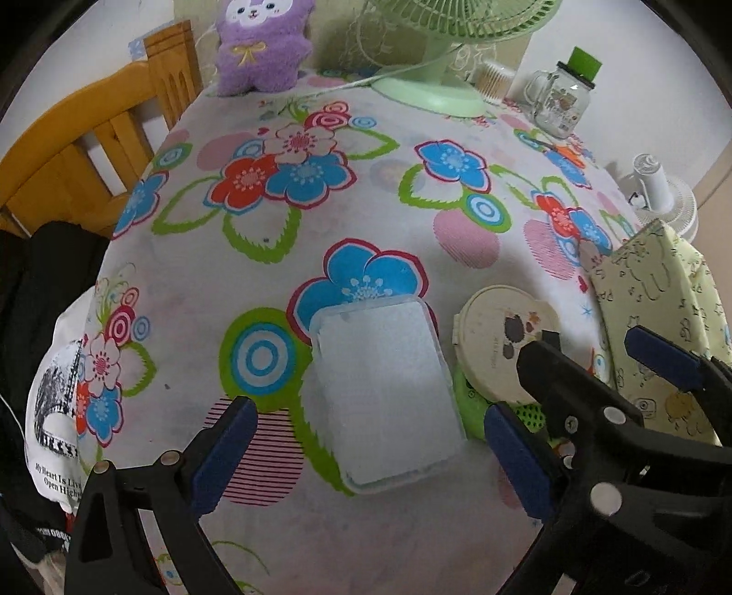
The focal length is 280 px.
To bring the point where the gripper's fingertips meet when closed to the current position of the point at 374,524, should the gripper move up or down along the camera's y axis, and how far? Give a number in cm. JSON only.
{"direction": "down", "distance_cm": 7.2}

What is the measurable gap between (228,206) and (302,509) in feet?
0.687

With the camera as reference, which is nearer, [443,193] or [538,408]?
[538,408]

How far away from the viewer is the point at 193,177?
195 millimetres

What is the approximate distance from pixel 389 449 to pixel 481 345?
0.248 feet

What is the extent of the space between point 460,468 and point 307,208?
0.645 ft

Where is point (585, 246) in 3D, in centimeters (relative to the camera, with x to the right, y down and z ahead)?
(22.5, -7.5, 22.2)

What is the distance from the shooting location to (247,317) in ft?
0.504

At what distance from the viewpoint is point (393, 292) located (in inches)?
6.64

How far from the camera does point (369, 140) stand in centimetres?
23.4

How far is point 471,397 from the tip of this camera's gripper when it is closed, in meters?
0.058

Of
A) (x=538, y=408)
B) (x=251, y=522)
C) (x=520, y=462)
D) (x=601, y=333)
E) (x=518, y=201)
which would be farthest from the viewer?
(x=518, y=201)

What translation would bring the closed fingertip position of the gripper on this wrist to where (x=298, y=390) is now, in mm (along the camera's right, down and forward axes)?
(-37, 2, 12)

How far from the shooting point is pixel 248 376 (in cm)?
14.1

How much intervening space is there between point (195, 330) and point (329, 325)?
0.291 ft

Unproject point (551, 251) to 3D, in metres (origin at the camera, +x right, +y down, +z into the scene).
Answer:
(0.162, -0.060, 0.207)

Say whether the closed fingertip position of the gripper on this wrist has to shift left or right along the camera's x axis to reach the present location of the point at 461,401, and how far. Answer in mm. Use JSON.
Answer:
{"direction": "right", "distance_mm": 51}

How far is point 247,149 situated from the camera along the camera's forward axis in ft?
0.705

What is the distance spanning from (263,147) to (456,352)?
24.4cm

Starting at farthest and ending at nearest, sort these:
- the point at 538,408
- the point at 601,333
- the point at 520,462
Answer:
1. the point at 601,333
2. the point at 538,408
3. the point at 520,462

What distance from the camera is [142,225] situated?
0.170 m

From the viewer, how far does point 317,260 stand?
0.173m

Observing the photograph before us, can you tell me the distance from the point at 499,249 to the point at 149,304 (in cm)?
25.8

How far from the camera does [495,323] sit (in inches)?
5.98

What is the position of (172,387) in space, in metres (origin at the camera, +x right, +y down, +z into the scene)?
(-0.114, 0.040, 0.131)

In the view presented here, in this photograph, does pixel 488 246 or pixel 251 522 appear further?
pixel 488 246
